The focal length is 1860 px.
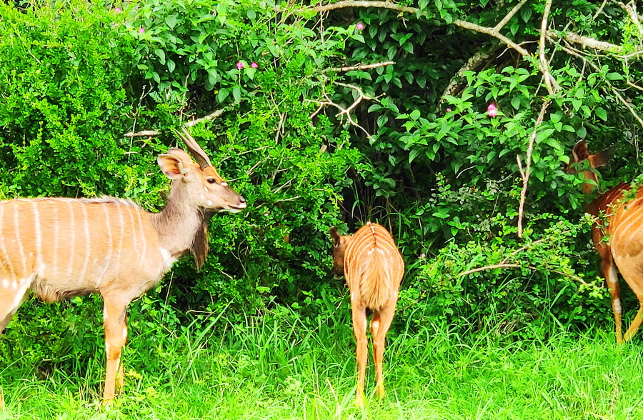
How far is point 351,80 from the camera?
11.6 m

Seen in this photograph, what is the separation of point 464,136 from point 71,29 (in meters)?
2.64

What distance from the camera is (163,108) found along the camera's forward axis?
30.6 ft

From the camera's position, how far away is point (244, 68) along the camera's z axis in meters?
9.72

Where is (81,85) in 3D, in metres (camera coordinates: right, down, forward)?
(-1.14, -0.59, 8.81)

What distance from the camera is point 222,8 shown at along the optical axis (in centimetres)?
950

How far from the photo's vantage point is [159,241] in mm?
8472

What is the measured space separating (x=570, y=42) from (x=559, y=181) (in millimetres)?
890

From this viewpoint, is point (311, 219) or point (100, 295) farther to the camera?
point (311, 219)

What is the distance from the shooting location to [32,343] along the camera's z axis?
898cm

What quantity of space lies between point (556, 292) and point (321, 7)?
2.20 m

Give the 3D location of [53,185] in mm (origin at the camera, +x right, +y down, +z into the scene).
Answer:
(-1335, -123, 9225)

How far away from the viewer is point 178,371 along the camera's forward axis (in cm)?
935

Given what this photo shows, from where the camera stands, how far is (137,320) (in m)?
9.70

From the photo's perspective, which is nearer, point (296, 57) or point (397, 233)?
point (296, 57)

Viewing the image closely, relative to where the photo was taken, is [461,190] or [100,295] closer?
[100,295]

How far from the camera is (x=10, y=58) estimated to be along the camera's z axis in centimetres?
890

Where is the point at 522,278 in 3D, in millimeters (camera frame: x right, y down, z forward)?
(1211, 411, 11223)

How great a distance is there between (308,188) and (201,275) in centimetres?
83

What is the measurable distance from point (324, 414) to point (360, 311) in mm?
902

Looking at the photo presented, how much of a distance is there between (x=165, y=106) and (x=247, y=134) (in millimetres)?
658
